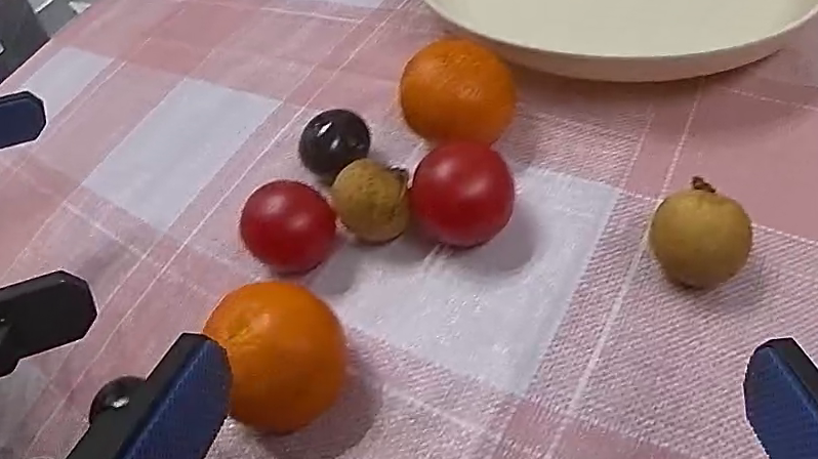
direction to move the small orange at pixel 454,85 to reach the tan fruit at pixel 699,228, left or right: right
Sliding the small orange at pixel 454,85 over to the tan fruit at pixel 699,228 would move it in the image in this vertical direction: down.
